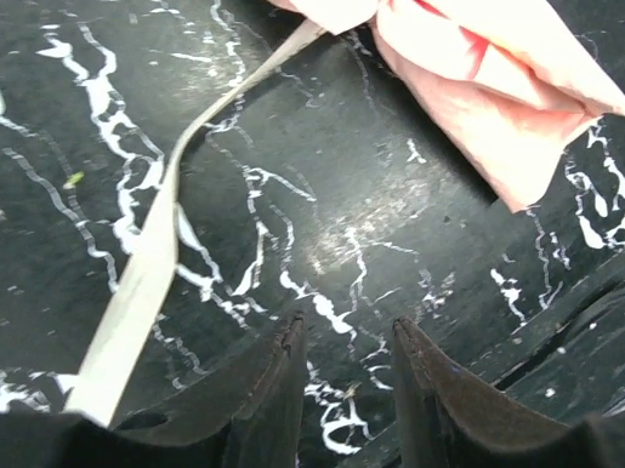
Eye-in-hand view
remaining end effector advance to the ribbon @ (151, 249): 10 cm
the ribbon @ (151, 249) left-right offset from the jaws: 11 cm left
